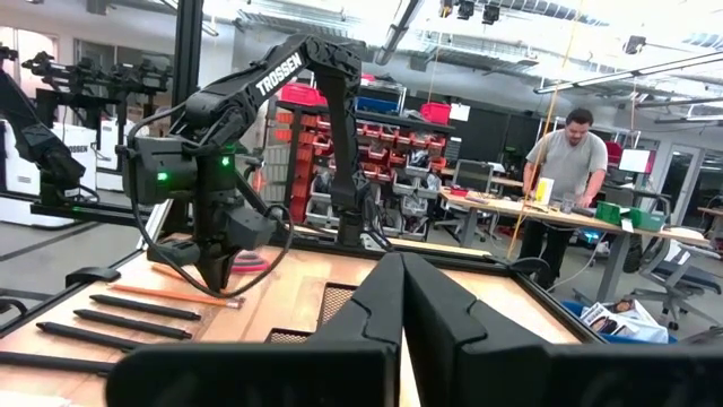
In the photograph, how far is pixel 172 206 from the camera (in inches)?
28.14

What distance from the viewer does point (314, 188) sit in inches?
104.41

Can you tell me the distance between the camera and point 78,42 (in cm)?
449.9

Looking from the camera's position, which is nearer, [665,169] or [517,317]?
[517,317]

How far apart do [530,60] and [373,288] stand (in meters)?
5.548

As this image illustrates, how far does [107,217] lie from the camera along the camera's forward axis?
736 millimetres

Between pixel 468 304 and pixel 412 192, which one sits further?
pixel 412 192

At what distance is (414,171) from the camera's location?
2541mm

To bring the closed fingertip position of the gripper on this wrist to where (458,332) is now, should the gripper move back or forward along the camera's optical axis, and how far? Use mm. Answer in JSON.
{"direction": "back", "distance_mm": 49}

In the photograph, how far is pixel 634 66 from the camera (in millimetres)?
4517

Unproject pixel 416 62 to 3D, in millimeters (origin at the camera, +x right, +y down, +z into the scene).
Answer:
(729, -1944, 4960)

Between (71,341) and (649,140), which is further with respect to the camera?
(649,140)

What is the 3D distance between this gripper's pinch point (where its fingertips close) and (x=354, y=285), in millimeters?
523

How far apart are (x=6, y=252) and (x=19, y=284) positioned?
0.538m

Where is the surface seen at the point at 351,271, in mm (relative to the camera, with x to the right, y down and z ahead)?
(-20, 124, 681)

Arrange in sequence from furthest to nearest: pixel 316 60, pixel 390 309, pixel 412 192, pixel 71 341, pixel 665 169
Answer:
pixel 665 169, pixel 412 192, pixel 316 60, pixel 71 341, pixel 390 309

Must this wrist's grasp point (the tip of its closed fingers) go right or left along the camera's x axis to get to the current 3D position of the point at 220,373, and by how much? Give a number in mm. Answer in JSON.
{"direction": "left", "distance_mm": 24}

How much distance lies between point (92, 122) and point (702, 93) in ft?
22.783

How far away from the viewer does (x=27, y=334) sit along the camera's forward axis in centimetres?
38.1

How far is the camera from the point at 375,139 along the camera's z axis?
8.505 ft

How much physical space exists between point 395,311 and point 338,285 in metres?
0.560

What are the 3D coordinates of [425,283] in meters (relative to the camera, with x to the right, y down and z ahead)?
(0.014, 0.017, 0.082)

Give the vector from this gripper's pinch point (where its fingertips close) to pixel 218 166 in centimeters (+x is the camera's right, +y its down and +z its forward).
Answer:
(-19.2, -6.7, 34.8)

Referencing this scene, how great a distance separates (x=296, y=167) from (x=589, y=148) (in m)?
2.133

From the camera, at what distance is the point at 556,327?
594mm

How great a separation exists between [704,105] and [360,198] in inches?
240.91

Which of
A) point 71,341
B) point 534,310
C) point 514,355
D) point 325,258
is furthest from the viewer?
point 325,258
